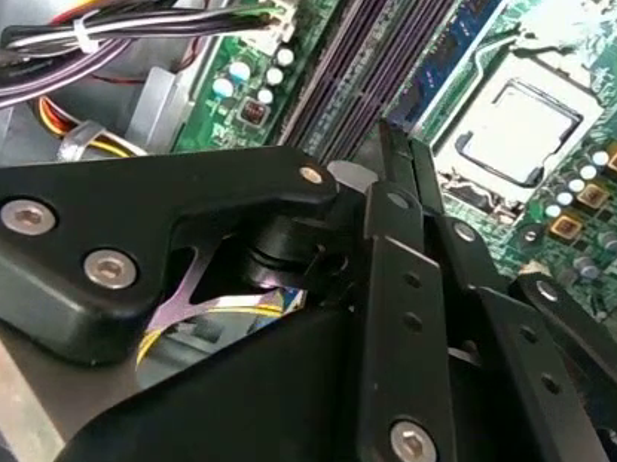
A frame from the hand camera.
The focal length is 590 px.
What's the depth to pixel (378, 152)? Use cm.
It's roughly 15.3 centimeters from the lens.
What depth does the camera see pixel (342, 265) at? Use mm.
Estimated at 116 millimeters.
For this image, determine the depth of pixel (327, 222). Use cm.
Roughly 11.7 centimeters from the viewpoint.
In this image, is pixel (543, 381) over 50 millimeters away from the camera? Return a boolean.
True
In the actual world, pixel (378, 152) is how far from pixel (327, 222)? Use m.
It's about 0.043 meters.
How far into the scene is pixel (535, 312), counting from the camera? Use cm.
Estimated at 10.4 centimeters.
